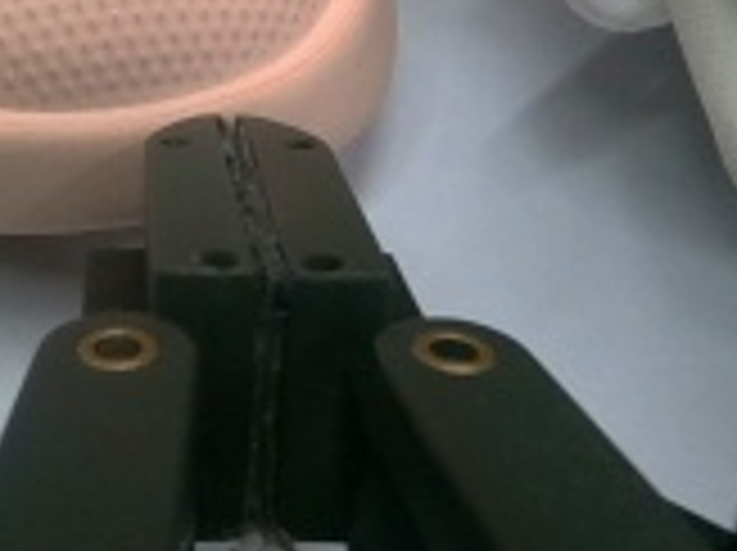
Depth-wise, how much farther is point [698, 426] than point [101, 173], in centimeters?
3.2 cm
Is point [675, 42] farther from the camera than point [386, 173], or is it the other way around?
point [675, 42]
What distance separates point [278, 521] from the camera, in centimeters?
8.7 cm
